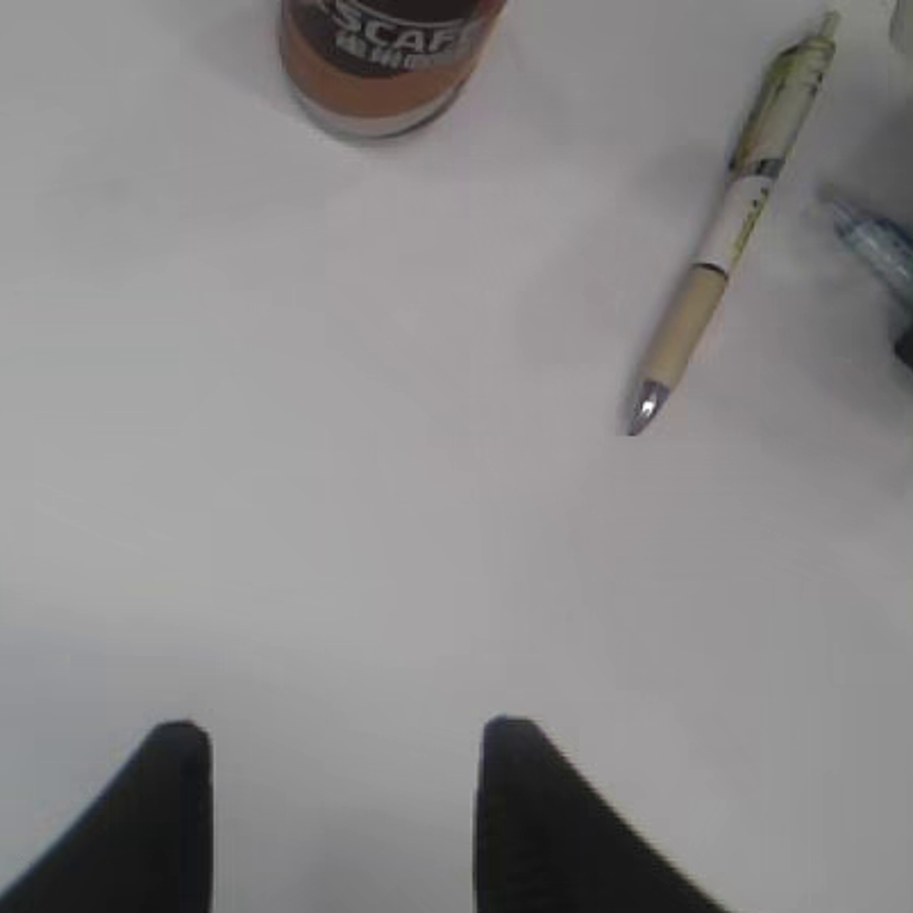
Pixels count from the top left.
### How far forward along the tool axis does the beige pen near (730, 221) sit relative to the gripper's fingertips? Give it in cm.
24.7 cm.

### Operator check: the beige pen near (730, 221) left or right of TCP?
Right.

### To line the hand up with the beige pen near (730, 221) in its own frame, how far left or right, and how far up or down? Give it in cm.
Right 11.8 cm / up 3.1 cm.

